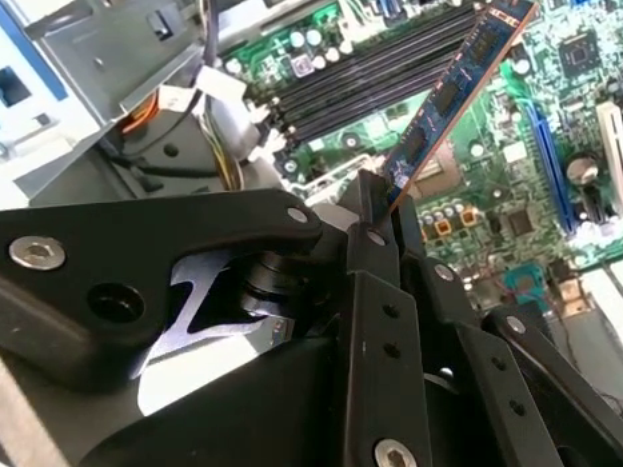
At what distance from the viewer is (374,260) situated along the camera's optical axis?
0.11 metres

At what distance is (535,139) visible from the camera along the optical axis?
1.060 feet

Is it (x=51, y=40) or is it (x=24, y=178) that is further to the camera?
(x=24, y=178)

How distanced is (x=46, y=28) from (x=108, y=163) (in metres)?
0.19

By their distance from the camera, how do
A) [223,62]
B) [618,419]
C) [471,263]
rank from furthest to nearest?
[471,263]
[223,62]
[618,419]

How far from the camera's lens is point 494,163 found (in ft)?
1.11

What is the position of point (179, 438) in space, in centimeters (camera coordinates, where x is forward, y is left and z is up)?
(6.2, 1.5, -2.4)

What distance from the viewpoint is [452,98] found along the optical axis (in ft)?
0.46

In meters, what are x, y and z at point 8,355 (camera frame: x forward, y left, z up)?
(0.070, 0.038, -0.015)

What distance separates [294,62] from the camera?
307mm

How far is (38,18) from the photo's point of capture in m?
0.17

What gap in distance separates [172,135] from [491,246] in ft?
0.77

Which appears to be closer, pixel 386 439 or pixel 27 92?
pixel 386 439

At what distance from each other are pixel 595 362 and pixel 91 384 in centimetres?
32.1

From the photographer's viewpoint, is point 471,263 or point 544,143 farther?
point 471,263

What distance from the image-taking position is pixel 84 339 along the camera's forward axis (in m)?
0.07

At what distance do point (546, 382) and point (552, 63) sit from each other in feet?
0.86

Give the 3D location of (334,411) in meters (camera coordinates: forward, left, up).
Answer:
(0.072, -0.003, -0.024)

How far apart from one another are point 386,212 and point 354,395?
0.237ft

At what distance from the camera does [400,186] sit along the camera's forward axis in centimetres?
14.4

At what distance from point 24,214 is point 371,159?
27.7 cm

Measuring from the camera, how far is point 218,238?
93 mm

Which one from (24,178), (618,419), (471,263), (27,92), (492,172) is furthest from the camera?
(471,263)
